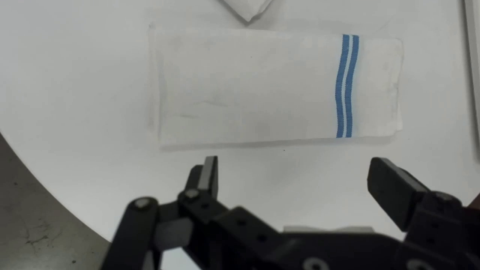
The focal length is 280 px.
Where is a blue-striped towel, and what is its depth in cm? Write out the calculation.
Pixel: (254, 85)
Endpoints: (152, 87), (397, 87)
Span in the image = 397 - 152 = 245 px
Real span ≈ 32.6 cm
Distance = focal length · real span / span in the image = 280 · 32.6 / 245 = 37.3 cm
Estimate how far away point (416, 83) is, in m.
0.428
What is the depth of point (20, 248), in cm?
105.6
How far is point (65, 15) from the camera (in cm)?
28.1
